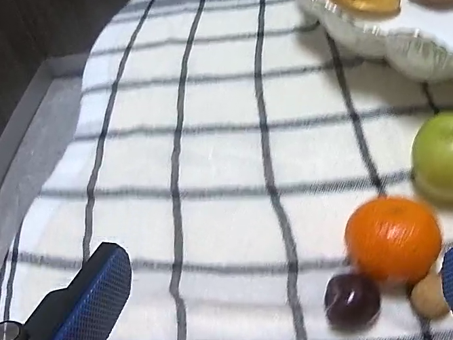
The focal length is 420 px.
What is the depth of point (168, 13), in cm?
40.0
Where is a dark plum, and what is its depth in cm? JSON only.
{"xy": [352, 300], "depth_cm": 17.8}
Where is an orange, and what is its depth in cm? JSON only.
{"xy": [393, 240], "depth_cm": 18.2}
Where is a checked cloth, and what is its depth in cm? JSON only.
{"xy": [224, 215], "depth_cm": 24.0}
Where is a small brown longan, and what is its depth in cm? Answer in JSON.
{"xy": [428, 296], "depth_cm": 17.8}
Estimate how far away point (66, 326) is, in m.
0.071
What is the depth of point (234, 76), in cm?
32.3
